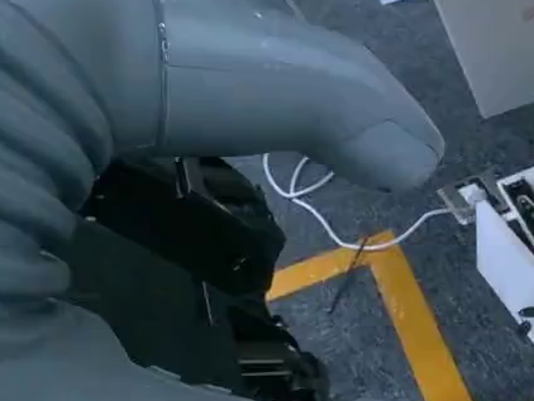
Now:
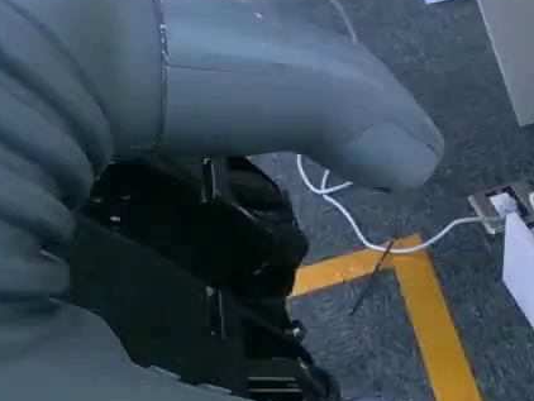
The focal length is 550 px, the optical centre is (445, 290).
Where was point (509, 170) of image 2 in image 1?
[476, 161]
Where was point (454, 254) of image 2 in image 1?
[428, 247]
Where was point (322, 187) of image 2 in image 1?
[290, 191]
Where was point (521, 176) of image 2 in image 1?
[488, 166]
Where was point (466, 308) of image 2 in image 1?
[443, 298]
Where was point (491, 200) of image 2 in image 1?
[460, 192]
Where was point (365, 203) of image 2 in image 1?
[335, 203]
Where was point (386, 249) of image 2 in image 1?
[360, 247]
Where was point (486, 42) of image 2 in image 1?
[444, 38]
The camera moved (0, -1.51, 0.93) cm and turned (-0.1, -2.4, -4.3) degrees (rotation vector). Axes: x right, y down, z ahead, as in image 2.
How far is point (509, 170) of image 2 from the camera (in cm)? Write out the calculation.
Same point in image 1: (476, 161)
Lens distortion: small
Corrected for the turn = (476, 161) rotated by (0.1, 2.4, 4.3) degrees = (509, 163)
Disparity in y = 163 - 170 = -7 px, too small to triangulate
Depth ≈ 107.3 cm
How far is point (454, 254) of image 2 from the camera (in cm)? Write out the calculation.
Same point in image 1: (428, 247)
Lens distortion: small
Corrected for the turn = (428, 247) rotated by (0.1, 2.4, 4.3) degrees = (454, 246)
Disparity in y = 246 - 254 = -8 px, too small to triangulate
Depth ≈ 94.4 cm
